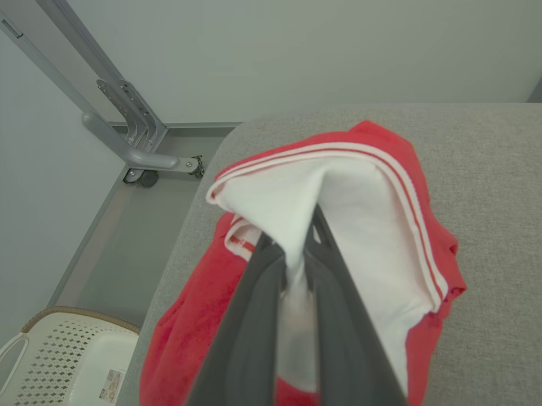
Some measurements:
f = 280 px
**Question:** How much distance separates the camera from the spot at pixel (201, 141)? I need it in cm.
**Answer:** 87.7 centimetres

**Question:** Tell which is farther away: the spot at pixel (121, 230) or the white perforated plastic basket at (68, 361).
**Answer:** the spot at pixel (121, 230)

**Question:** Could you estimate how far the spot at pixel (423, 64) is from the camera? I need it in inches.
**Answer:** 19.9 inches

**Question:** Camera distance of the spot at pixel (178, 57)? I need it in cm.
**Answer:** 63.6 centimetres

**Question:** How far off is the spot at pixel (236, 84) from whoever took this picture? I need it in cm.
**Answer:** 66.4 centimetres

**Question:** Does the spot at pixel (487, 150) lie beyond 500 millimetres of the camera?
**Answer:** no

